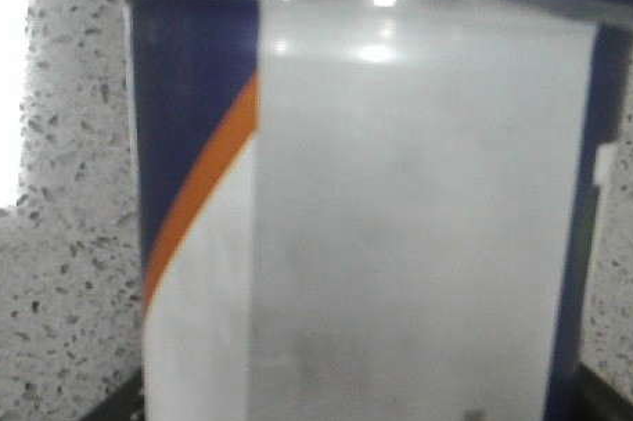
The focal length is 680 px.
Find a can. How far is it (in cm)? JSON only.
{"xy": [380, 93], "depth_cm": 6.6}
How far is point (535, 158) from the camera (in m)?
0.073
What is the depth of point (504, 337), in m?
0.078
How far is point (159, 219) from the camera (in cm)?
7.6
